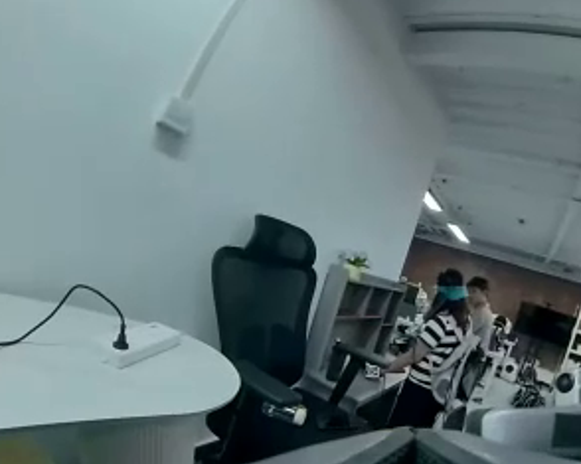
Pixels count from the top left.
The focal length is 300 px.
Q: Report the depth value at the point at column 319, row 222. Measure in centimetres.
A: 154.0 centimetres
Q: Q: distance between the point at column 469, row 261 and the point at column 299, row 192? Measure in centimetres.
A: 434.2 centimetres
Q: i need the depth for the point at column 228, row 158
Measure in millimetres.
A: 1157 millimetres
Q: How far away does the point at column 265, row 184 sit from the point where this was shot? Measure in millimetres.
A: 1290 millimetres
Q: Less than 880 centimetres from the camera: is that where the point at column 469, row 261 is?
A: yes
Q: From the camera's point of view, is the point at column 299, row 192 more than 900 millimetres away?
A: yes
